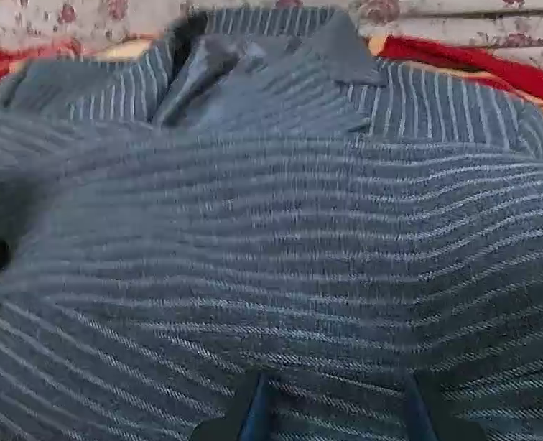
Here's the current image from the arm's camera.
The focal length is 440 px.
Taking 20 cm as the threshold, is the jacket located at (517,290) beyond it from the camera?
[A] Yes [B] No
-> B
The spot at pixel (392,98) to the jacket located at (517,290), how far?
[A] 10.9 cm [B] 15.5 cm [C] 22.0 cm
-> B
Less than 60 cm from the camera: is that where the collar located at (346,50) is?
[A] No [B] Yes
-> B
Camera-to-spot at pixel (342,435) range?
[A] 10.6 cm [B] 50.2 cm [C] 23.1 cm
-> A
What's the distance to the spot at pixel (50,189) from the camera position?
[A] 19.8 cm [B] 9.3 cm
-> A
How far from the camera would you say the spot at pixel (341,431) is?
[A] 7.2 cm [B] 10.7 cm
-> B
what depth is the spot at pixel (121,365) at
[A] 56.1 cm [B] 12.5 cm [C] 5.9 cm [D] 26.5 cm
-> B
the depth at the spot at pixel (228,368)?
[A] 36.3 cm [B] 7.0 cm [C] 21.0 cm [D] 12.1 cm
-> D
